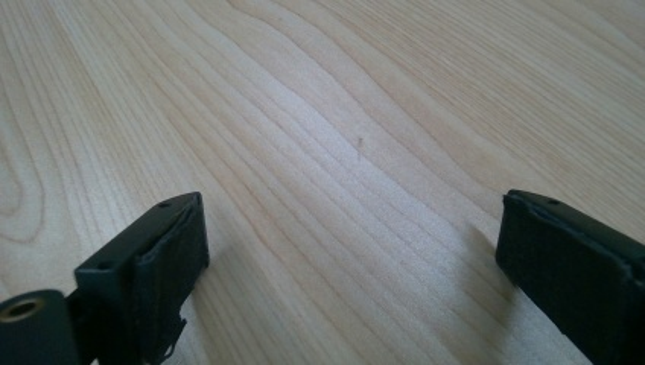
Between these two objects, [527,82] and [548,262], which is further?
[527,82]

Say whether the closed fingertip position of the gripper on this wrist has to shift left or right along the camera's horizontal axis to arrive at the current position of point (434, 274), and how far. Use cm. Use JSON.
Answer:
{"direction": "right", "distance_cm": 2.4}

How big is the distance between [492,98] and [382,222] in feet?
0.232

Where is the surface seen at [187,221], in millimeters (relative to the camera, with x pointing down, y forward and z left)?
(9, 74, 30)

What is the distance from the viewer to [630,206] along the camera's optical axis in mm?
108

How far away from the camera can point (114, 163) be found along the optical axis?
4.52 inches

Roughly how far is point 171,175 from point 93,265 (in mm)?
62

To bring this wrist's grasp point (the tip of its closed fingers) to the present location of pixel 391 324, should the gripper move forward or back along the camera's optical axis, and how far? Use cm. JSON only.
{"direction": "back", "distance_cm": 2.1}

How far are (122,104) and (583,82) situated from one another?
0.604 feet

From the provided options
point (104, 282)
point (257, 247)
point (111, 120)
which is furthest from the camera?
point (111, 120)

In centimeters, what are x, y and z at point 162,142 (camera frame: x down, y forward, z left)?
(-1.4, 11.9, 5.8)

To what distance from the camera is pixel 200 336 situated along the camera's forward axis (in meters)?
0.090

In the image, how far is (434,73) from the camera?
0.135 meters

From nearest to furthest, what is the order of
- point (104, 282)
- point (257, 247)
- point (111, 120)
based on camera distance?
1. point (104, 282)
2. point (257, 247)
3. point (111, 120)

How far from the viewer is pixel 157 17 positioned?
151 millimetres

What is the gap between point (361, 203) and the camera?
10.8 centimetres

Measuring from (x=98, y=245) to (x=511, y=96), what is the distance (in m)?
0.156

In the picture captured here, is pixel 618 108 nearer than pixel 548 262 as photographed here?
No

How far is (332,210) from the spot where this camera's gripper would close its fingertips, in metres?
0.008

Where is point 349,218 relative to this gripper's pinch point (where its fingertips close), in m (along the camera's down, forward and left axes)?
(0.005, -0.006, 0.000)

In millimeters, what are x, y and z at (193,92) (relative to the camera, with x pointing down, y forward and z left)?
(-36, 130, 51)

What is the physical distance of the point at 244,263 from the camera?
0.099 m

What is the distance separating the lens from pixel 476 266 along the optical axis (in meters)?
0.099

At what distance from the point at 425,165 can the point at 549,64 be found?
0.078 meters

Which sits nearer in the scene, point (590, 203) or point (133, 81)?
point (590, 203)

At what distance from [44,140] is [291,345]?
11.4 cm

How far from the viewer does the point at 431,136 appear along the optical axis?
121 mm
